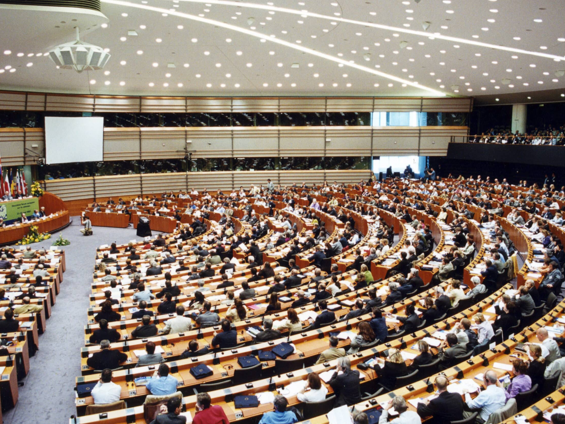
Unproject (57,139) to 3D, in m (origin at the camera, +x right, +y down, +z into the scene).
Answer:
(-12.86, -4.15, 28.12)

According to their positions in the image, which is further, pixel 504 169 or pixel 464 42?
pixel 504 169

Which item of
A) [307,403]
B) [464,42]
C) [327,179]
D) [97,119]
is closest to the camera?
[307,403]

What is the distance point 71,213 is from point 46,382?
22.1 m

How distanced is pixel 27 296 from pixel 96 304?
1.66 m

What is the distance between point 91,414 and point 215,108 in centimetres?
2904

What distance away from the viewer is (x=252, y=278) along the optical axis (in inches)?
483

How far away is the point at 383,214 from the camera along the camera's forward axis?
831 inches

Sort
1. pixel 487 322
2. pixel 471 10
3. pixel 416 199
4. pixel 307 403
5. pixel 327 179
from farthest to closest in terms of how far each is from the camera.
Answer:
pixel 327 179 → pixel 416 199 → pixel 471 10 → pixel 487 322 → pixel 307 403

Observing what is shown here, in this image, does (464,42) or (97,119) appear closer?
(464,42)

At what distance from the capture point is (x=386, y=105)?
34927mm

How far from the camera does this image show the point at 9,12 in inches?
612

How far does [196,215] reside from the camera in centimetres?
2346

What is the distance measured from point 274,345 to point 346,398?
71.1 inches

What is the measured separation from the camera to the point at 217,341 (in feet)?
25.8

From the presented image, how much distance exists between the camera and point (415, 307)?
9.24m

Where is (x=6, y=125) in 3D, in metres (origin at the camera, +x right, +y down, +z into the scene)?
(-14.91, -4.68, 26.55)

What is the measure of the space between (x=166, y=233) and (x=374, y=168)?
59.4 ft

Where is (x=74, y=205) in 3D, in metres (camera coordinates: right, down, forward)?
(-12.32, -0.37, 29.18)

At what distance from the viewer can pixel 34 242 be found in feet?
68.1

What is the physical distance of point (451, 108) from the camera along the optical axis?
34679 millimetres

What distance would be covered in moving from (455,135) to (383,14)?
21.8 metres
